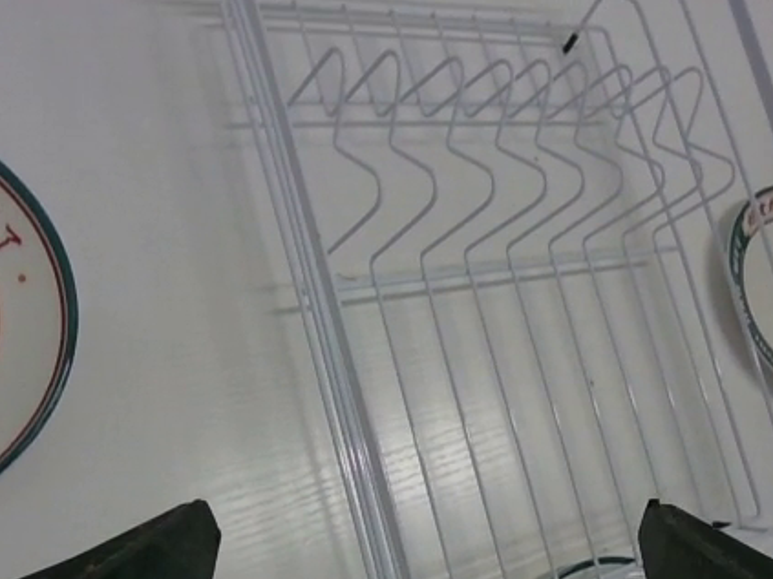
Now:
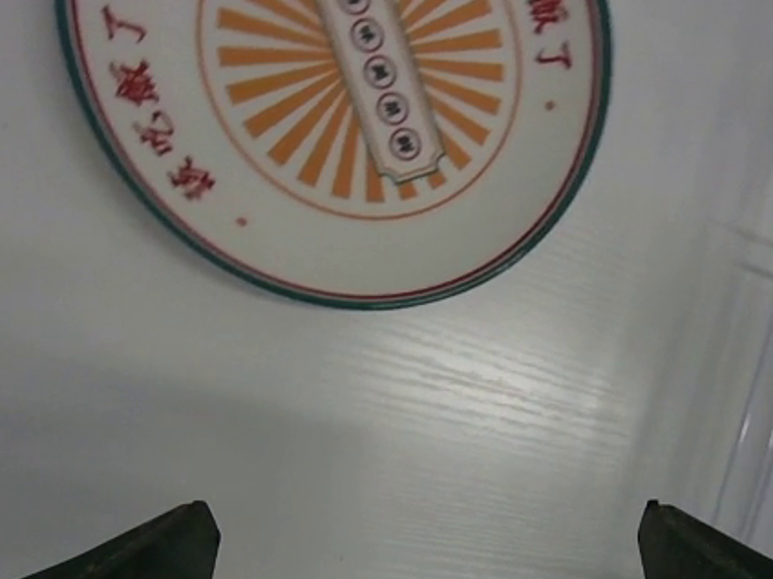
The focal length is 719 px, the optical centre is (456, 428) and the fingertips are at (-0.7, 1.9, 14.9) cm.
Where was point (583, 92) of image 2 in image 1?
[42, 254]
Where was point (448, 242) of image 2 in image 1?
out of view
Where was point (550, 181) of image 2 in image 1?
[52, 329]
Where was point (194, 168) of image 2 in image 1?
out of view
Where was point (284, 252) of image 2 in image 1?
out of view
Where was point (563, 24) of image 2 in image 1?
out of view
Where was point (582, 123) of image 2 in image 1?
[54, 277]
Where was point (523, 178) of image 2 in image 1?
[30, 342]
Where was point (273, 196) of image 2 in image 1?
out of view
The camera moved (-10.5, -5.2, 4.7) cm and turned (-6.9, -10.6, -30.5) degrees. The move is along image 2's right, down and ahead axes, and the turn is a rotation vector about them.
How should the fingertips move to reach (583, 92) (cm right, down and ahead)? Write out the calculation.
Match in image 1: (42, 254)
Lens distortion: small
With the camera's turn undone = (42, 254) rotated by (6.9, 10.6, 30.5) degrees = (342, 27)
Shift in x = 342 - 583 = -241 px
Pixels from centre = 342 - 456 = -114 px
Depth = (focal length * move right - pixels from centre * move ahead) / shift = (719 * (-10.5) - (-114) * 4.7) / (-241) = (-7549.5 - (-535.8)) / (-241) = -7013.7 / (-241) = 29.1 cm
Right of the camera = (x - centre x) * depth / focal length = (583 - 456) * 29.1 / 719 = 5.1 cm
Down from the camera = (y - centre y) * depth / focal length = (92 - 428) * 29.1 / 719 = -13.6 cm
From the fingertips = (right, down, depth) - fingertips = (5.1, -13.6, 29.1) - (-0.7, 1.9, 14.9) = (5.8, -15.5, 14.2) cm
Between the fingers? no
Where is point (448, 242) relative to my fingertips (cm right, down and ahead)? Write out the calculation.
Match in image 1: out of view, so can't triangulate
Estimated depth ≈ 28.4 cm
Right of the camera = (x - centre x) * depth / focal length = (448 - 456) * 28.4 / 719 = -0.3 cm
Down from the camera = (y - centre y) * depth / focal length = (242 - 428) * 28.4 / 719 = -7.3 cm
From the fingertips = (right, down, depth) - fingertips = (-0.3, -7.3, 28.4) - (-0.7, 1.9, 14.9) = (0.4, -9.2, 13.5) cm
Between the fingers? no
